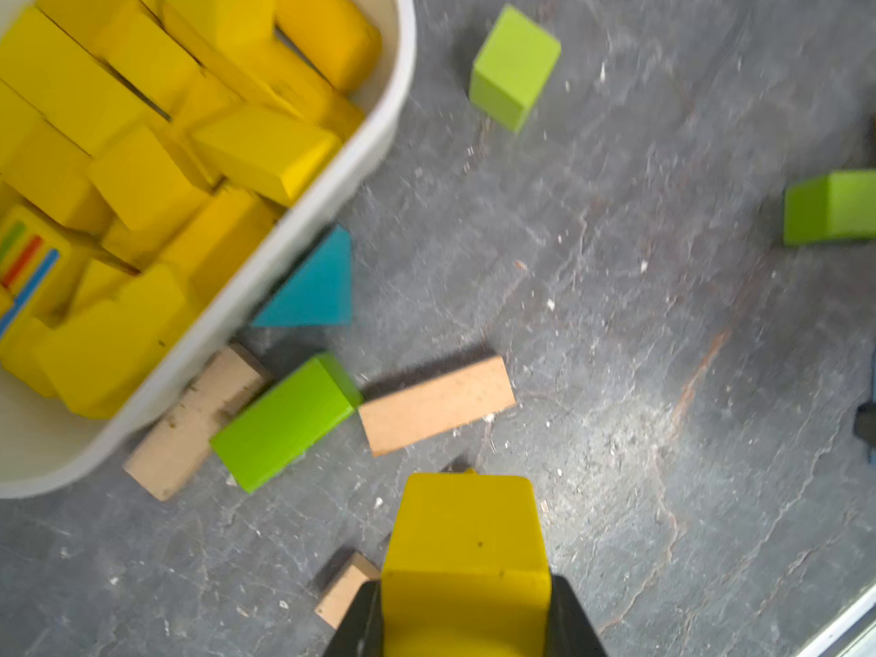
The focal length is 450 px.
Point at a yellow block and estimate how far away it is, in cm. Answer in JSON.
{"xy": [464, 572], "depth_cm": 7.7}
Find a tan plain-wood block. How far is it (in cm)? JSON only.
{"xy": [451, 401], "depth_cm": 21.8}
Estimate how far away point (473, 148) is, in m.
0.22
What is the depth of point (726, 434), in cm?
24.3
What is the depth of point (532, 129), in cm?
22.6
